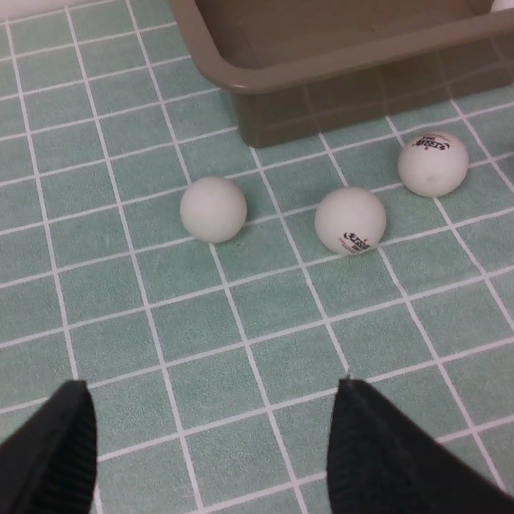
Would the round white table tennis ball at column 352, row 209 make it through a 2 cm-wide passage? Nope.
